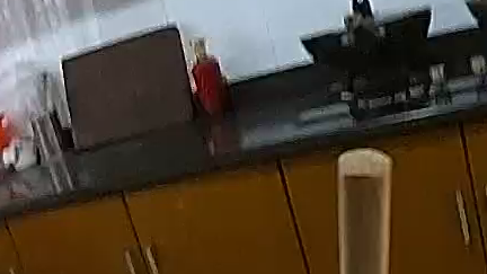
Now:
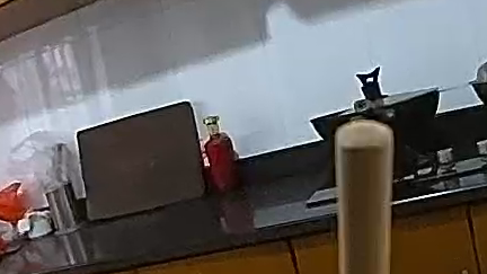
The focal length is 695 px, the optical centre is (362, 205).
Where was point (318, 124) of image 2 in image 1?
[309, 45]
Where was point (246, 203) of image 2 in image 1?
[234, 125]
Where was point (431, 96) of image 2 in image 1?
[423, 15]
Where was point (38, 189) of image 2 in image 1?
[23, 119]
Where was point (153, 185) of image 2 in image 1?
[140, 111]
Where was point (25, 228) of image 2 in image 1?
[10, 159]
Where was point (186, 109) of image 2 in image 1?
[173, 33]
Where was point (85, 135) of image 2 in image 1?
[70, 63]
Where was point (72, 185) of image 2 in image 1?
[58, 114]
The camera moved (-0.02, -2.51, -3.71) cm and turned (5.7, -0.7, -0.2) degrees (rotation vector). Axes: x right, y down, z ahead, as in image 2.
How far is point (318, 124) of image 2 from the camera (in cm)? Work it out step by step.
In image 1: (309, 45)
Lens distortion: small
Without the rotation = (309, 45) rotated by (-5.7, 0.7, 0.2) degrees = (319, 116)
Shift in y = 116 - 124 = -8 px, too small to triangulate
Depth by eye: about 166.1 cm
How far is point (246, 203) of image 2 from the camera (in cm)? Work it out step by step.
In image 1: (234, 125)
Lens distortion: small
Without the rotation = (234, 125) rotated by (-5.7, 0.7, 0.2) degrees = (244, 194)
Shift in y = 194 - 203 = -9 px, too small to triangulate
Depth by eye: about 176.1 cm
